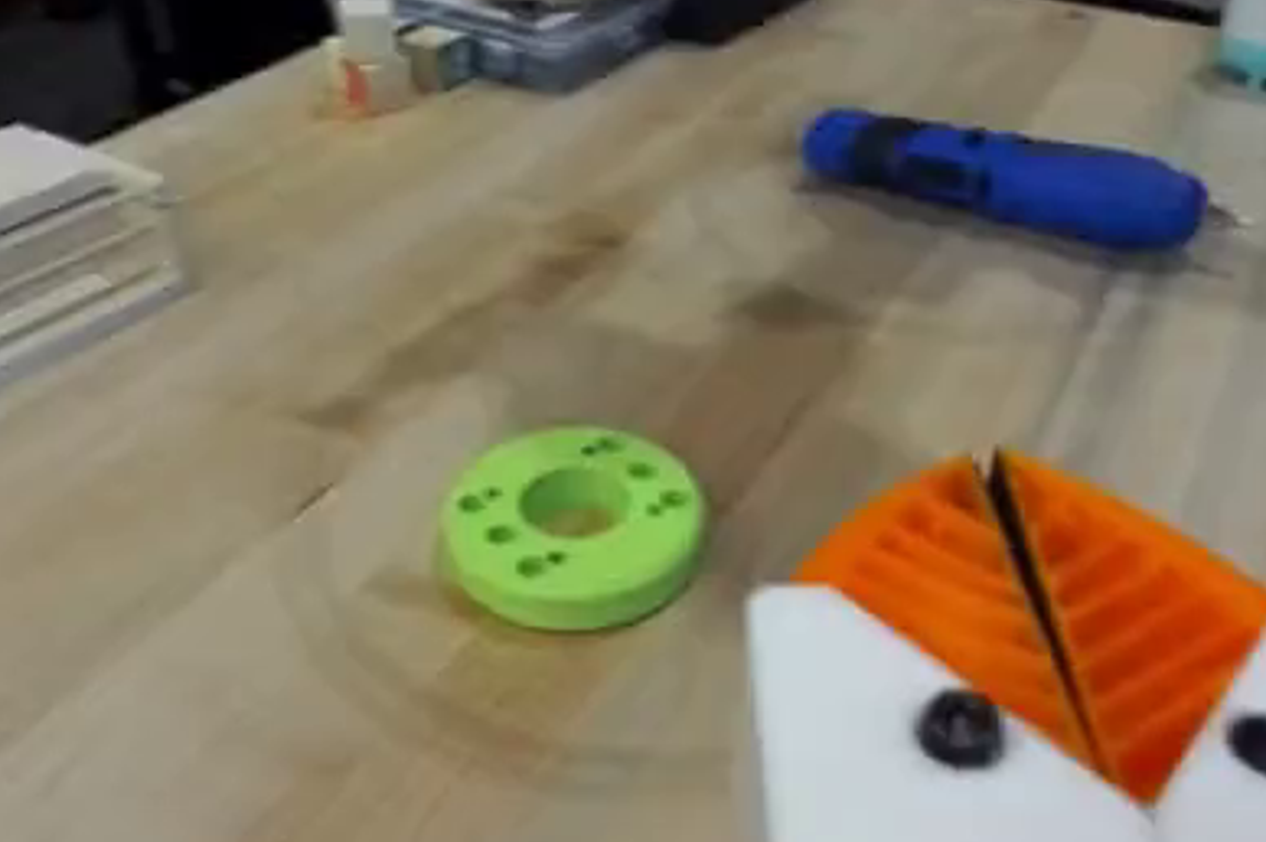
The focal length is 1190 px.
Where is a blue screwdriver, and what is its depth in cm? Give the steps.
Location: (1107, 197)
Edge pixels: (804, 137), (1204, 217)
Span in pixels = sqrt((1204 - 804)^2 + (217 - 137)^2) = 408 px
Actual span ≈ 20.4 cm
Distance = focal length * actual span / span in pixels = 1190 * 20.4 / 408 = 59.5 cm
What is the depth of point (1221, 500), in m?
0.444
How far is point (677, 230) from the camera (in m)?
0.602
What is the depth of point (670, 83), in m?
0.758
